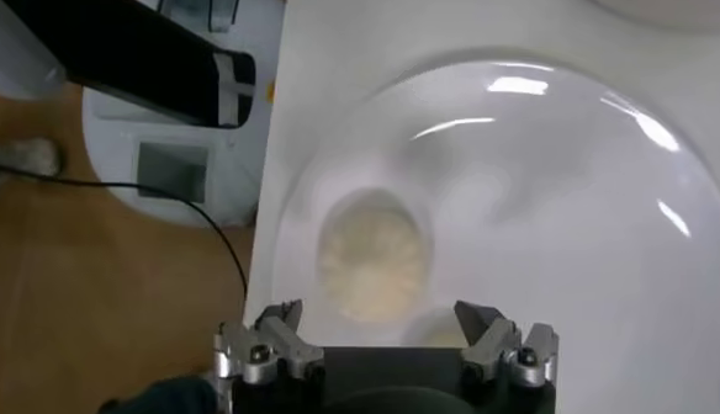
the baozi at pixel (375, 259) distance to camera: 0.310 m
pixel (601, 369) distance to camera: 0.285 m
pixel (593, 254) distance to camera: 0.292 m
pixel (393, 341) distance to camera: 0.304 m
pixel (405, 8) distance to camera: 0.335 m
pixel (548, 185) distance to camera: 0.300 m
